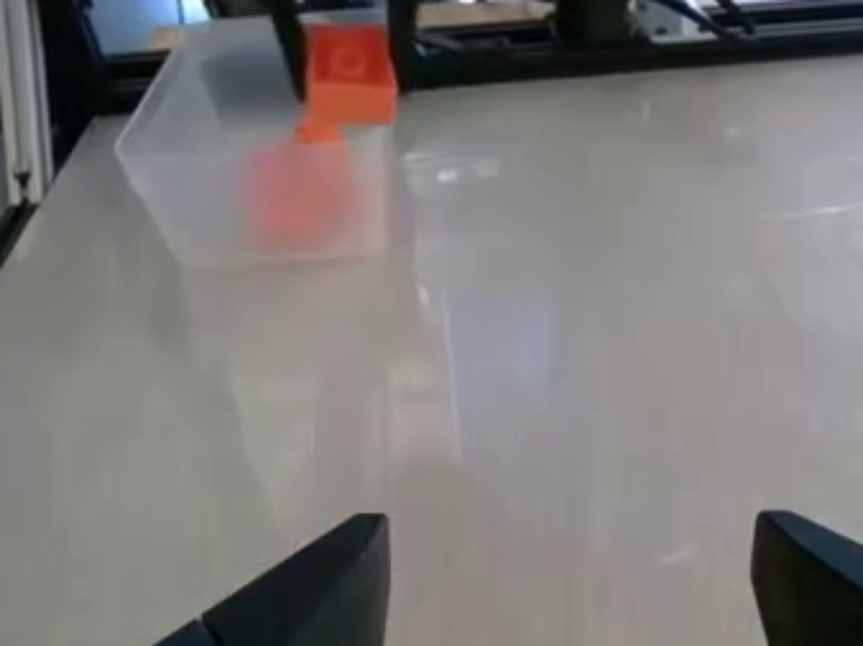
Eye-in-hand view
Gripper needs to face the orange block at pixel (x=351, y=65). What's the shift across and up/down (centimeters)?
6.9 cm left; 6.8 cm up
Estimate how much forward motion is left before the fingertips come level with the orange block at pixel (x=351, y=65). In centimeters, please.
about 22.3 cm
